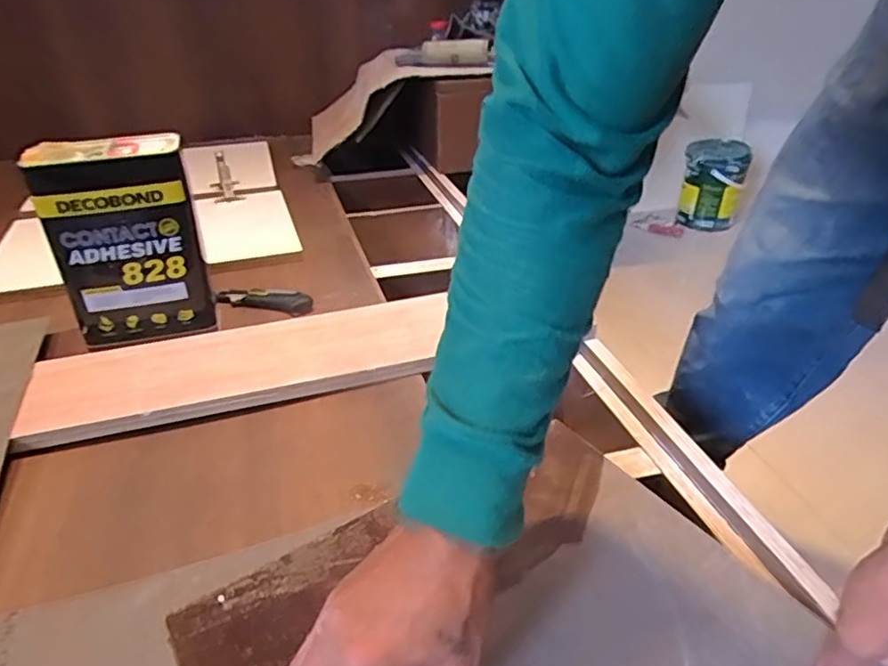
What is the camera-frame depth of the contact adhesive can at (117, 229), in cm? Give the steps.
Edge pixels: (97, 138), (140, 343)
Real span across the view ≈ 25.8 cm
Span in pixels = sqrt((140 - 97)^2 + (343 - 138)^2) = 209 px
Focal length ≈ 620 px
Distance = focal length * real span / span in pixels = 620 * 25.8 / 209 = 76.5 cm
